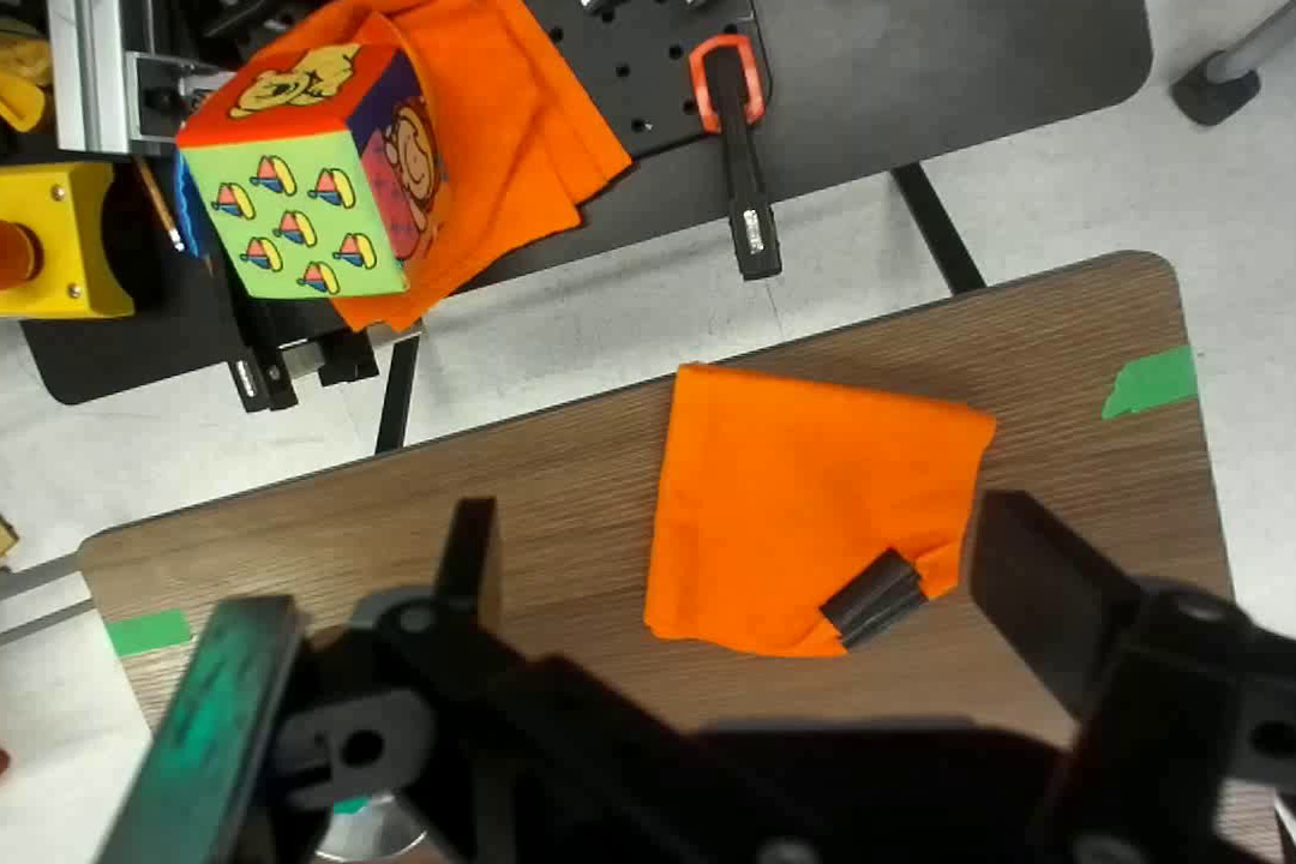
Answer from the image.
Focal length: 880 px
Depth reading at the block at <309, 145>? Report lengths in cm. Digits only.
33

Am I right that the block at <309, 145> is wider than 4cm? True or false?
true

